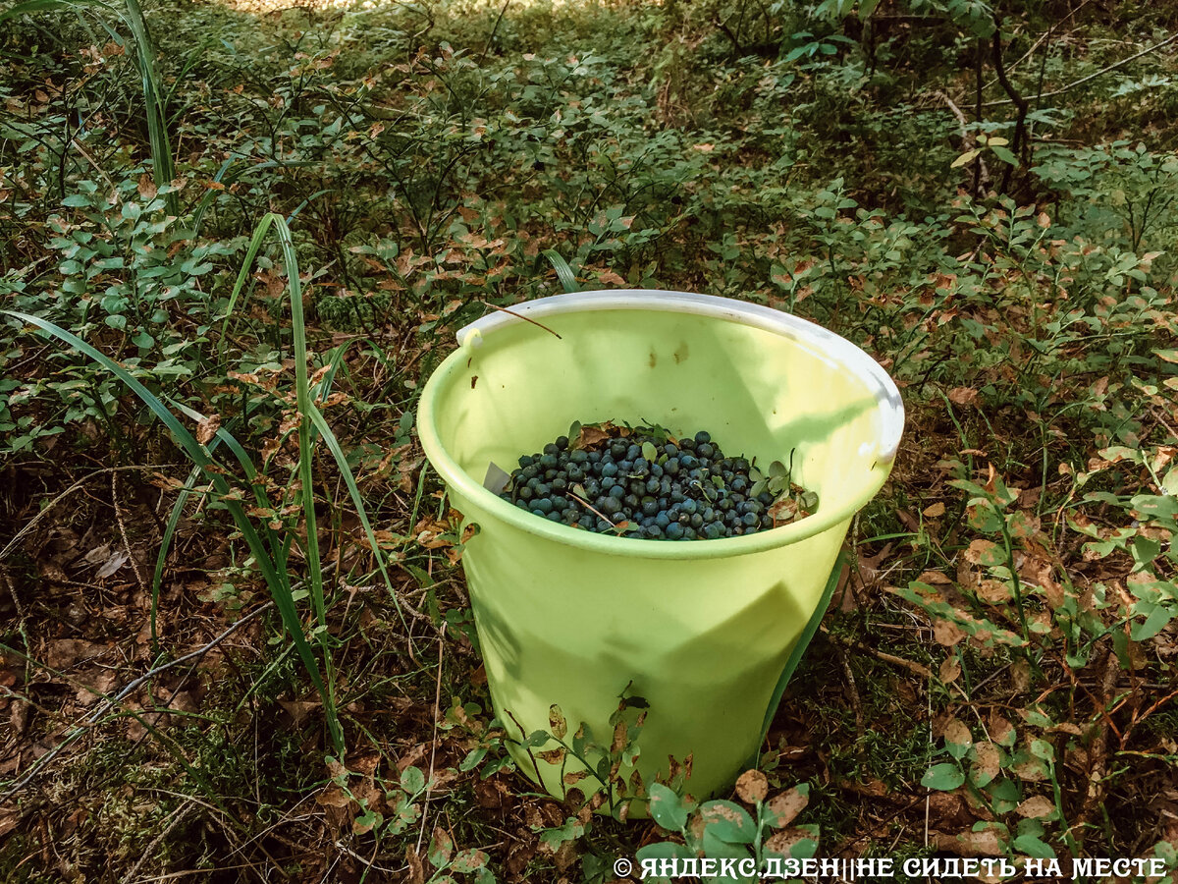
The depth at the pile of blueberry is 22 inches.
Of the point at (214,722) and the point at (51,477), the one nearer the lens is the point at (214,722).
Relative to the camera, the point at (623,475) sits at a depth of 22 inches.
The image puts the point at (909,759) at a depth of 21 inches.
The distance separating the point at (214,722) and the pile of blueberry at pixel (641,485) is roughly 12 inches.
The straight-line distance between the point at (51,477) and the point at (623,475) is 16 inches.
